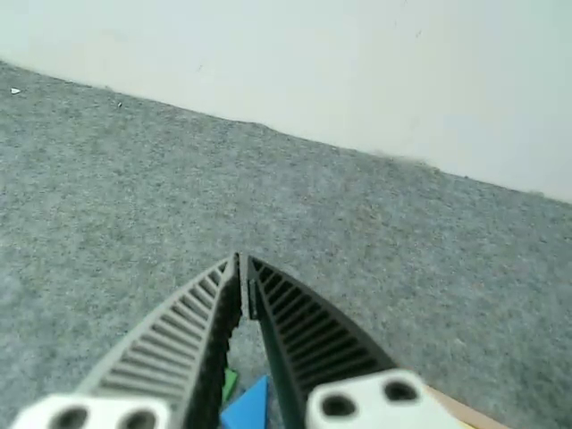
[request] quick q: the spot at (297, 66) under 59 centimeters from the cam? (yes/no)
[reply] yes
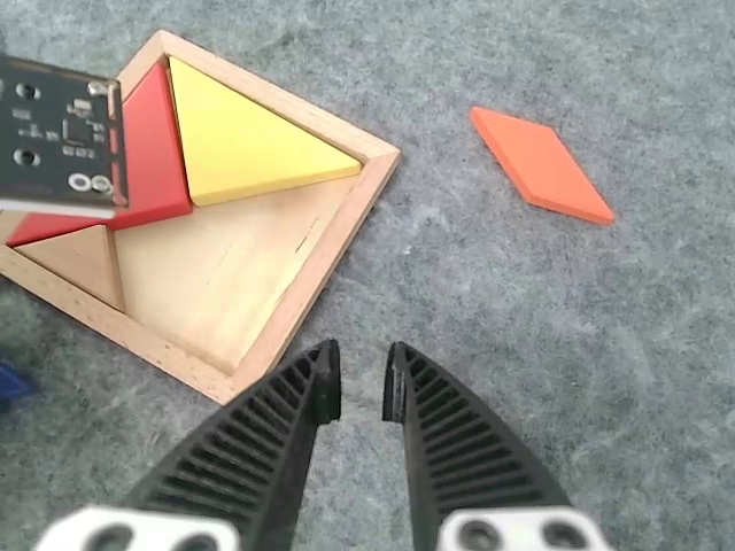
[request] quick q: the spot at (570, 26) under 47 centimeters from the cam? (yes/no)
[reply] yes
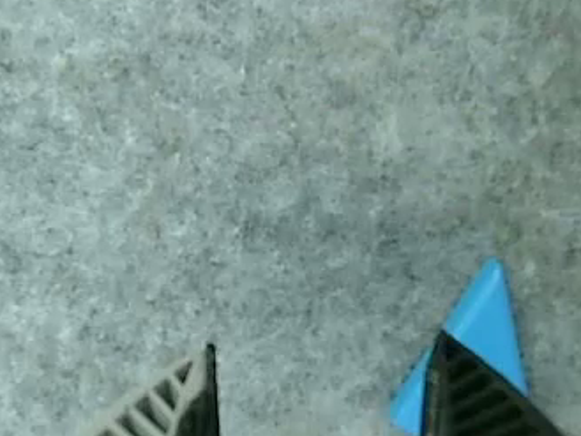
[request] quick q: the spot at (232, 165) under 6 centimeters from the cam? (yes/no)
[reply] no
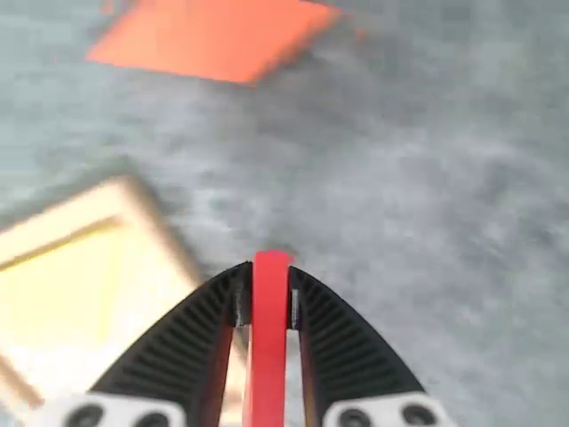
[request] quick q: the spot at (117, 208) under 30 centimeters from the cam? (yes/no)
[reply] yes
